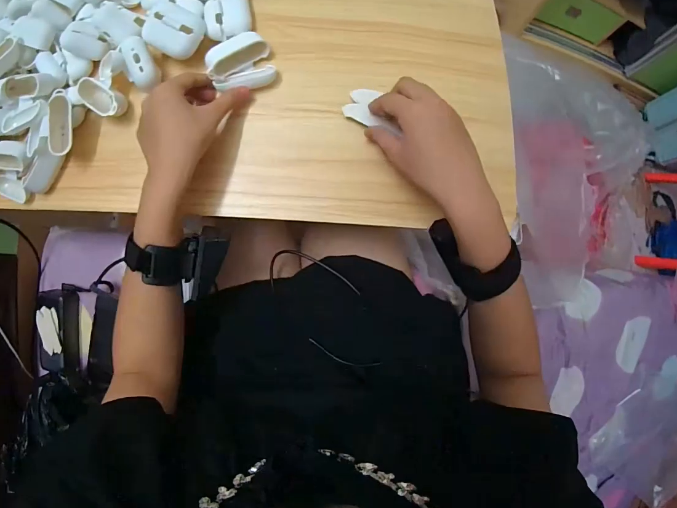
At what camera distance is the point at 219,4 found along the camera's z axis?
1.079ft

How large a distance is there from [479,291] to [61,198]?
1.474 feet

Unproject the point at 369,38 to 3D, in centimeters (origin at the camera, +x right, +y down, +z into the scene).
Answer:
(4.1, -23.5, 36.8)

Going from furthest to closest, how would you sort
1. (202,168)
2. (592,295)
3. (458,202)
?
(592,295)
(202,168)
(458,202)

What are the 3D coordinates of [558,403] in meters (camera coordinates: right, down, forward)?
(0.411, 0.270, 0.570)

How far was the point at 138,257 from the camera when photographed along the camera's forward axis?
285 millimetres

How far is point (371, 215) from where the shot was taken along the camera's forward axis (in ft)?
1.224

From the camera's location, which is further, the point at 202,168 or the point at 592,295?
the point at 592,295

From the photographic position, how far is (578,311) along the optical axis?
57.0cm

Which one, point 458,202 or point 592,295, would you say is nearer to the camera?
point 458,202

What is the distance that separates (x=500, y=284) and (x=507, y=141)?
0.561ft

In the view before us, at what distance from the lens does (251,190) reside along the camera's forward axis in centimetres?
36.0

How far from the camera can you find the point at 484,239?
0.285 meters

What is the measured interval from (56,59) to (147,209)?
0.805 feet

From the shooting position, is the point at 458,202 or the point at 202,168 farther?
the point at 202,168

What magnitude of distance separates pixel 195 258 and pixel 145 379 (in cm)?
12.0

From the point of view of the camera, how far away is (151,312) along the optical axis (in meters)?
0.298

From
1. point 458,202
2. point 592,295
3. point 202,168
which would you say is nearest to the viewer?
point 458,202

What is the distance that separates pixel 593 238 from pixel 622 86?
2.256 ft

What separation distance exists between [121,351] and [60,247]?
314 mm

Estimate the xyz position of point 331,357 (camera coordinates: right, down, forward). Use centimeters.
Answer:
(-0.6, 11.7, 42.3)

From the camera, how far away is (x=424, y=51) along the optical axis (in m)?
0.373

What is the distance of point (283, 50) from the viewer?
1.189ft
